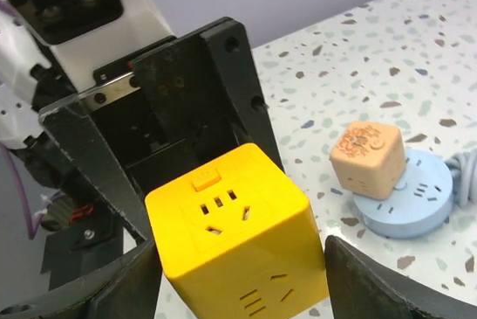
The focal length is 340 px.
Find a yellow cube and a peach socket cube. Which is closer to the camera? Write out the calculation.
Yellow cube: at (235, 229), depth ≈ 12.3 cm
Peach socket cube: at (368, 159), depth ≈ 32.8 cm
Comparison: 12.3 < 32.8
Closer: yellow cube
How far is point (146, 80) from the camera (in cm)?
17.6
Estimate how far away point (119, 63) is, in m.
0.176
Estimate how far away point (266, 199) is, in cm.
12.9
